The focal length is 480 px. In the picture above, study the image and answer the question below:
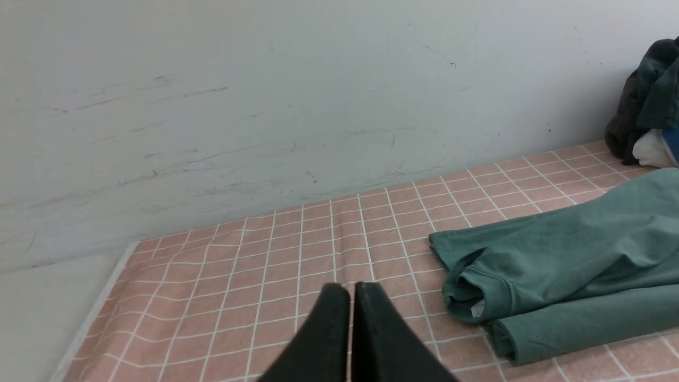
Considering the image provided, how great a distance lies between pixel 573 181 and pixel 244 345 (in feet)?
1.702

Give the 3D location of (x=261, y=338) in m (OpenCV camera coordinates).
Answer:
(-0.088, 0.155, 0.526)

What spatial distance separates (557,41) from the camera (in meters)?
0.735

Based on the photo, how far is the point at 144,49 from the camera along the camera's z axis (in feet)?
2.174

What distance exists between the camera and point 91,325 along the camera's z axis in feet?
2.004

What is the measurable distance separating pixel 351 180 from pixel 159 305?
1.181 ft

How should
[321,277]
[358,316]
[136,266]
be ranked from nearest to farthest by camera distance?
[358,316], [321,277], [136,266]

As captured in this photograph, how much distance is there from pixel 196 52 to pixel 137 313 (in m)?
0.359

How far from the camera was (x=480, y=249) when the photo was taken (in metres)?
0.535

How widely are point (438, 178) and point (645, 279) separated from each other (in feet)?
1.279

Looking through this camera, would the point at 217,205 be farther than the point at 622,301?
Yes

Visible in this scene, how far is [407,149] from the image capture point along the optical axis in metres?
0.792

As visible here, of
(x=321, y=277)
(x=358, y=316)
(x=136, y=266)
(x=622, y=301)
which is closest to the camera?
(x=358, y=316)

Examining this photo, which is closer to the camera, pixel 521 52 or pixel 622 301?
pixel 622 301

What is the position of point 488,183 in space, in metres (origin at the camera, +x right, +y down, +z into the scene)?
(0.229, -0.021, 0.746)

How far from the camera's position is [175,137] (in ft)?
2.412

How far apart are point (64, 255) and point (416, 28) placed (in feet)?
2.244

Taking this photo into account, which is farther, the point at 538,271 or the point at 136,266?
the point at 136,266

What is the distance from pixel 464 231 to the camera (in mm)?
625

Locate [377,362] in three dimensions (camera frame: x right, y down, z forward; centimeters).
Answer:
(0.6, 2.8, 8.0)

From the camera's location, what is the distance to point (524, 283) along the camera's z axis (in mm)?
451

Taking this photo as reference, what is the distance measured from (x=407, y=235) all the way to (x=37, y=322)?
0.518 m

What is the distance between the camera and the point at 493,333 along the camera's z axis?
46.0 centimetres
